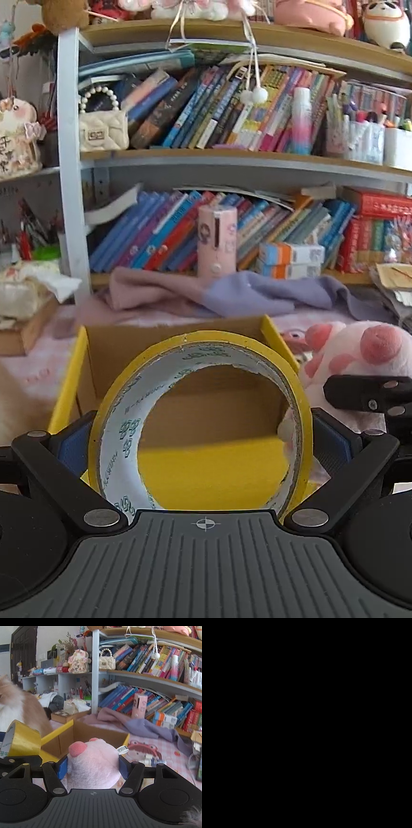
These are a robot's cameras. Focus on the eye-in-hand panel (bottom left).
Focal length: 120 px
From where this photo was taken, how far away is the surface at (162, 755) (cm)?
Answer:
47.3
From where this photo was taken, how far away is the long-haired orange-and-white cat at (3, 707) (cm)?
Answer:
26.7
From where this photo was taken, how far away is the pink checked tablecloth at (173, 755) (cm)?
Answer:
47.2
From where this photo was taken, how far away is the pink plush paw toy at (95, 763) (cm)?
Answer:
10.9
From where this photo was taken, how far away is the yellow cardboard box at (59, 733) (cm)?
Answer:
40.6
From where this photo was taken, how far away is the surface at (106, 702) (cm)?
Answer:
83.9
